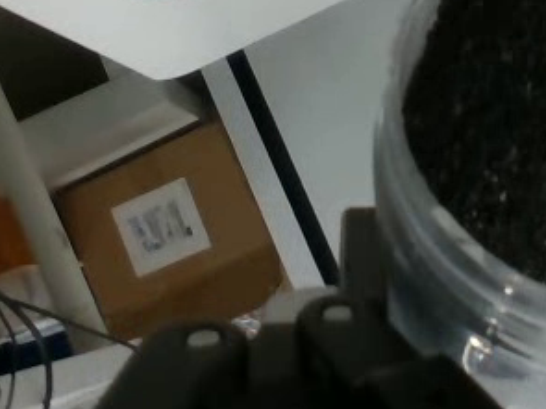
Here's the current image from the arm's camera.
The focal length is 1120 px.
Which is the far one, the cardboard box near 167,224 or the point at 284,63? The cardboard box near 167,224
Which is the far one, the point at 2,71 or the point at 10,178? The point at 2,71
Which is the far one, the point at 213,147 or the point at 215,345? The point at 213,147
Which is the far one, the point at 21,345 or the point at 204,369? The point at 21,345
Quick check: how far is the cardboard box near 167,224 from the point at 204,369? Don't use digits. One hundred twenty-six centimetres
